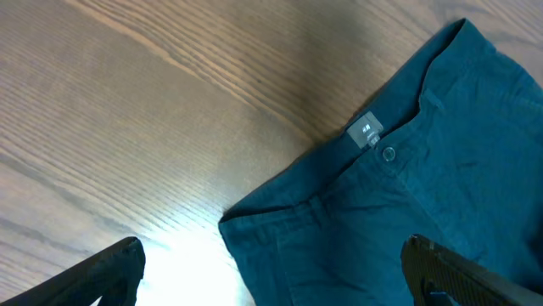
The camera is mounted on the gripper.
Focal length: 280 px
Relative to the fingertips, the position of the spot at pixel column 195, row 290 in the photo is lower.
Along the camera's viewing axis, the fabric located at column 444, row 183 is 35.3 centimeters out.
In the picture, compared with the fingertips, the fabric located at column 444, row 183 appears higher.
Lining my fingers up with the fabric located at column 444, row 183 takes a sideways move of 22.0 centimeters to the right.
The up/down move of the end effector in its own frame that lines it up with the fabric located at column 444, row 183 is 11.7 centimeters down.
